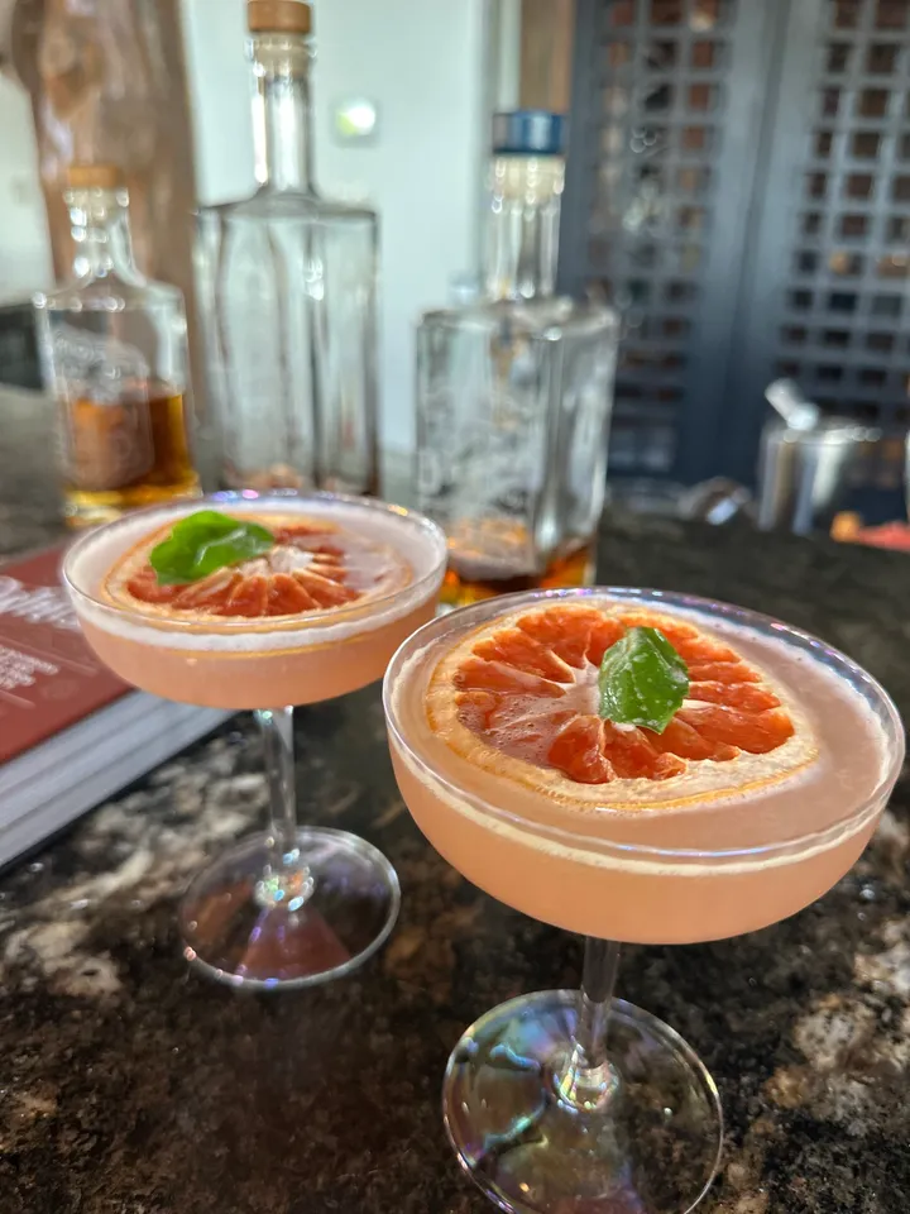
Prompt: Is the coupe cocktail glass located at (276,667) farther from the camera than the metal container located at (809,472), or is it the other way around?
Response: the metal container

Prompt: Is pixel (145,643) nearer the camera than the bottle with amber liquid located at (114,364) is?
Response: yes

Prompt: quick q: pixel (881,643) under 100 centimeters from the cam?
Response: yes

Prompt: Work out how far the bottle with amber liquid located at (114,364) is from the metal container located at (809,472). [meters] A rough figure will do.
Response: approx. 0.43 meters

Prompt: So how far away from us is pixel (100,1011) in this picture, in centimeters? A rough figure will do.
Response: approx. 36 centimeters

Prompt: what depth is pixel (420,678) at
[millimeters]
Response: approx. 348 millimeters

